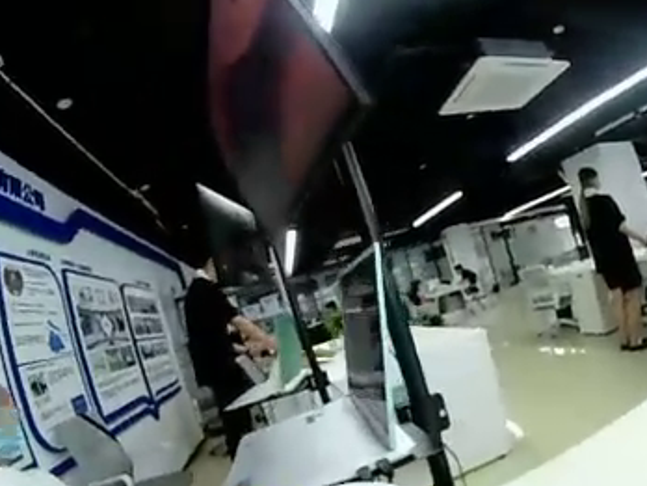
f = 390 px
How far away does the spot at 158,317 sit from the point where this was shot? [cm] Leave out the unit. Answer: 411.0
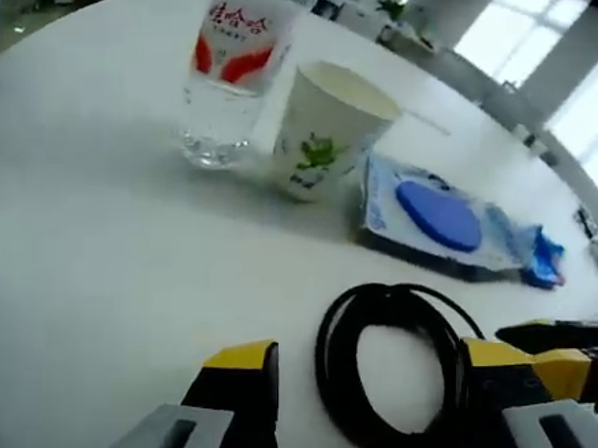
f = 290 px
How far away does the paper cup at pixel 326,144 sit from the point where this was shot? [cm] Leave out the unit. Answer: 16.0
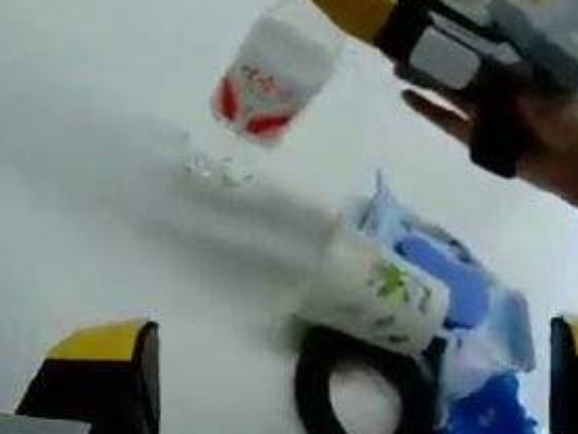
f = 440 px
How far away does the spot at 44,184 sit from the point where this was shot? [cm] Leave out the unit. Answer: 23.4
